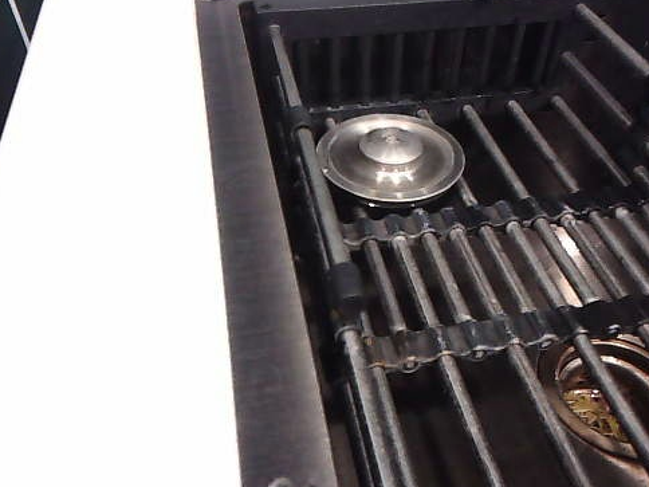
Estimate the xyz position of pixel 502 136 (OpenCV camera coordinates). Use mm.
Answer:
(123, -74, 419)

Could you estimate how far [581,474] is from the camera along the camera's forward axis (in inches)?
8.65

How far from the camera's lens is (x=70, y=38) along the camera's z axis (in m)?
0.341

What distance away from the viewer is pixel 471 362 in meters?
0.269

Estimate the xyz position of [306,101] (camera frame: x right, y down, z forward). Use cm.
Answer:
(-1.1, -9.1, 39.6)

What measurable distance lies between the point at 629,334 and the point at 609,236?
0.063 meters

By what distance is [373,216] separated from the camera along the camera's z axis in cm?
33.5

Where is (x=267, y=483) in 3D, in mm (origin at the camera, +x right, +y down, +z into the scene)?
(-14, 60, 152)

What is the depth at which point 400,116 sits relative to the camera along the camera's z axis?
0.386 meters

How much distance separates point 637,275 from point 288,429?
21.7 centimetres

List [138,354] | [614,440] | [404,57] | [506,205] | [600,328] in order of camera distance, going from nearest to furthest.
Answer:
[138,354] < [614,440] < [600,328] < [506,205] < [404,57]

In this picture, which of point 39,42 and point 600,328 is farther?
point 39,42

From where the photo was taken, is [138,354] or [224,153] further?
[224,153]

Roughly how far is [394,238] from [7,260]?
18.1 cm

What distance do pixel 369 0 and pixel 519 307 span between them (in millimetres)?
202

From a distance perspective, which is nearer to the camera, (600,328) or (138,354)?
(138,354)

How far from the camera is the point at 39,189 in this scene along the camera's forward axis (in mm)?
247

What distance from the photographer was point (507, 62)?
400 mm

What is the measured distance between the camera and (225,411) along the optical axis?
0.172m

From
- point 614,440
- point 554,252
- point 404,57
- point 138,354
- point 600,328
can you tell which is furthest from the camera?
point 404,57

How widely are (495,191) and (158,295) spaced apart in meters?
0.231

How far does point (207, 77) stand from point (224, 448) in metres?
0.198

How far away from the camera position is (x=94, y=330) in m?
0.195
